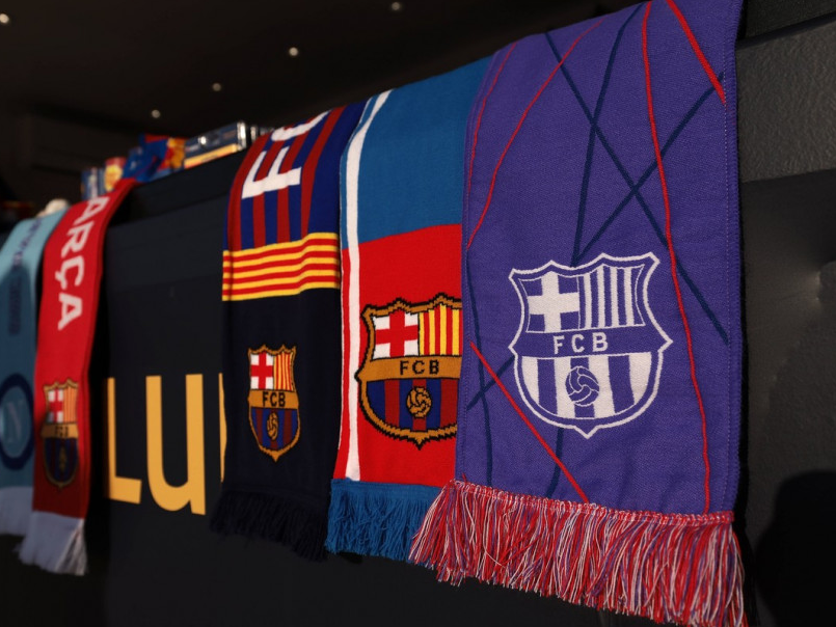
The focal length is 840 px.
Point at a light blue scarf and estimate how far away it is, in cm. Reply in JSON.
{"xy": [15, 372], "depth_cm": 96.4}
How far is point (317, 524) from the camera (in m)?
0.601
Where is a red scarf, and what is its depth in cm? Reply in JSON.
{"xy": [66, 384], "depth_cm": 86.6}
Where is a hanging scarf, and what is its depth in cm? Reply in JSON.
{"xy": [402, 312], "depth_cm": 57.7}
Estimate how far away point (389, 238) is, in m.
0.589
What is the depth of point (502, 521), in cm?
50.2
